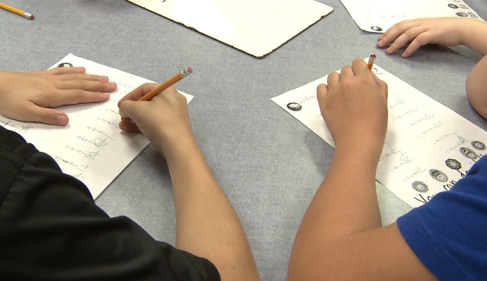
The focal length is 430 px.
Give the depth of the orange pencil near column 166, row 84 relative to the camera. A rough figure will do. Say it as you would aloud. Sixty centimetres.
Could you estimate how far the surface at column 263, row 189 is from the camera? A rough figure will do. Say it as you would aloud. Fifty-eight centimetres.
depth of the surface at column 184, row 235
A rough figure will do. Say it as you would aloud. Fifty-two centimetres.
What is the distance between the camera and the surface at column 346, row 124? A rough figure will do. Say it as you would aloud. Sixty-three centimetres.
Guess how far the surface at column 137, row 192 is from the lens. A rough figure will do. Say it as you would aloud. Fifty-seven centimetres.
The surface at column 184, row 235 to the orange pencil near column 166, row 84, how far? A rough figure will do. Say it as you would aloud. Twenty-one centimetres.
